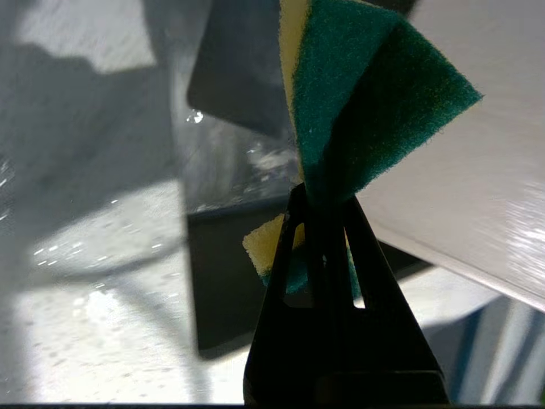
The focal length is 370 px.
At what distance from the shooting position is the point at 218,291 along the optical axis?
1.111ft

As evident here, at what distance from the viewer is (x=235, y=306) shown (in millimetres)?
318

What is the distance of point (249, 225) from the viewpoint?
45.3cm

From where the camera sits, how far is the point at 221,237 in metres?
0.424
